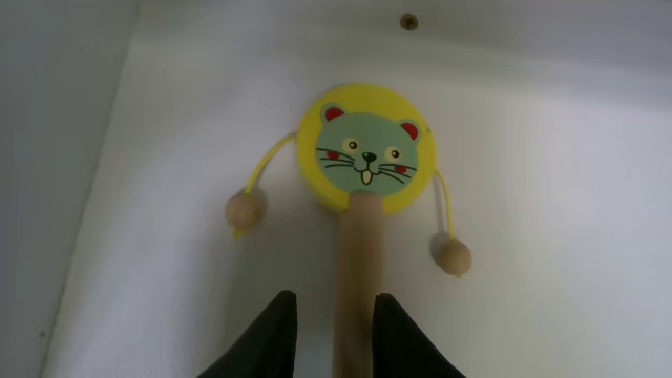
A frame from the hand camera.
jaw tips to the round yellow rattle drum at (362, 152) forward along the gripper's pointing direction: 42 millimeters.
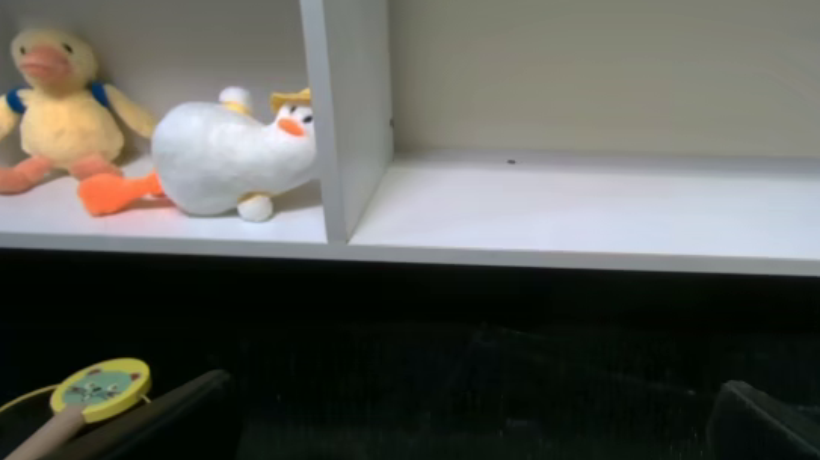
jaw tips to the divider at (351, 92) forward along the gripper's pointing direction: 242 millimeters.
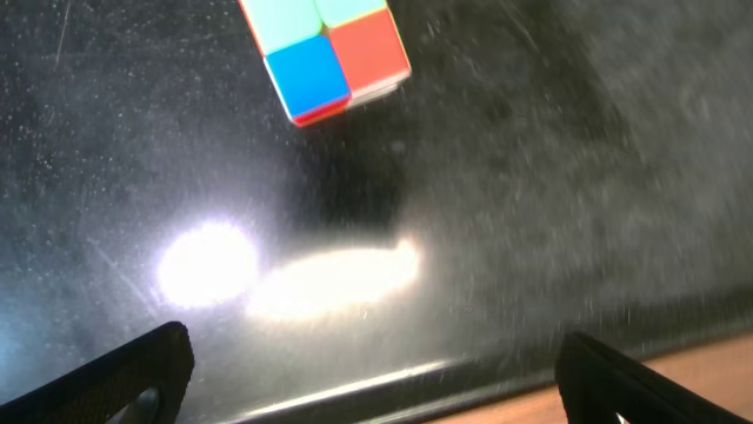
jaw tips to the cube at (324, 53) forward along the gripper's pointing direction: 79 millimeters.
